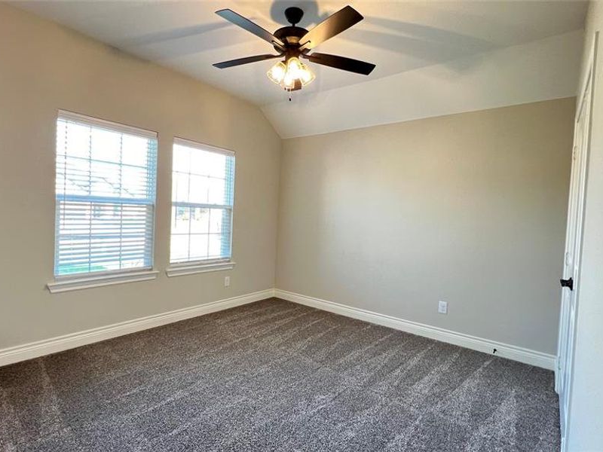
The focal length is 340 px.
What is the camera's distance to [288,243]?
4.89 m

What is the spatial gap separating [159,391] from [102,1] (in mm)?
2775

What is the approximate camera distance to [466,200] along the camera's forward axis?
11.5 ft

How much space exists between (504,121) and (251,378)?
10.6ft

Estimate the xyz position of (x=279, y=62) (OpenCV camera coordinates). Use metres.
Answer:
(-0.16, -1.17, 2.45)

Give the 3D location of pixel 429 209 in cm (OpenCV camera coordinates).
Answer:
(136, -17, 373)

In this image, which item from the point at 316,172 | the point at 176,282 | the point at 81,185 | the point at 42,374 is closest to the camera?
the point at 42,374

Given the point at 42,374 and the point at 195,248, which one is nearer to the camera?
the point at 42,374

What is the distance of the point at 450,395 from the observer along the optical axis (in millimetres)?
2504

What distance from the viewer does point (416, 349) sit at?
332 centimetres

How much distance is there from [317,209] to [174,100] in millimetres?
2189

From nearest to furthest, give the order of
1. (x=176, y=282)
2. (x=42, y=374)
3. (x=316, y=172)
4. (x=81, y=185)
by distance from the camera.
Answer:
(x=42, y=374)
(x=81, y=185)
(x=176, y=282)
(x=316, y=172)

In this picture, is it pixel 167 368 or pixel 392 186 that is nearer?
pixel 167 368

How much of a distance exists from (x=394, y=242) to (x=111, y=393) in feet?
10.0

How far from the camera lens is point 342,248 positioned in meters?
4.38

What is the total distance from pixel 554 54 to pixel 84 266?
4.26 meters

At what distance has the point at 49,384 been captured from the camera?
90.6 inches

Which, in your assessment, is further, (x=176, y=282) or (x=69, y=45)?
(x=176, y=282)

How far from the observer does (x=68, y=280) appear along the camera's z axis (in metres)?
2.87

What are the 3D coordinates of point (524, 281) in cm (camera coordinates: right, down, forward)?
(203, 51, 323)

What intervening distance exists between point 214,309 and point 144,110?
7.83ft

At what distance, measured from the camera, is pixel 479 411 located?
2.33m

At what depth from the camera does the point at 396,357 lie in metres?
3.12
